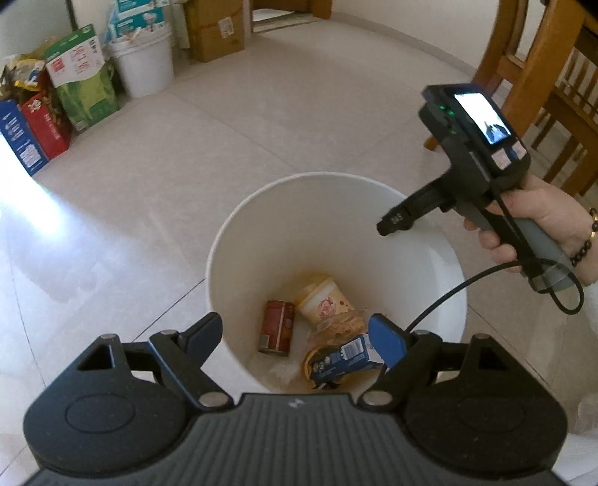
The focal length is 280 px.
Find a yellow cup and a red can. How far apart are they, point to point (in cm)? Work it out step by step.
Yellow cup: at (323, 299), depth: about 40.9 cm
Red can: at (277, 328), depth: about 39.9 cm
Gap in the image plane: about 8.1 cm
Depth gap = 40.9 - 39.9 = 1.0 cm
Distance = sqrt(gap in the image plane^2 + depth gap^2) = sqrt(8.1^2 + 1.0^2) = 8.2 cm
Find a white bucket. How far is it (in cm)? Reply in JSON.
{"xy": [143, 63], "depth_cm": 70.1}
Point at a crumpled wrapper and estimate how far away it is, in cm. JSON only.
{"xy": [340, 325], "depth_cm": 38.6}
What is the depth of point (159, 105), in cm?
76.0
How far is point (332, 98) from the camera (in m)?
0.76
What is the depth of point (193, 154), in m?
0.65
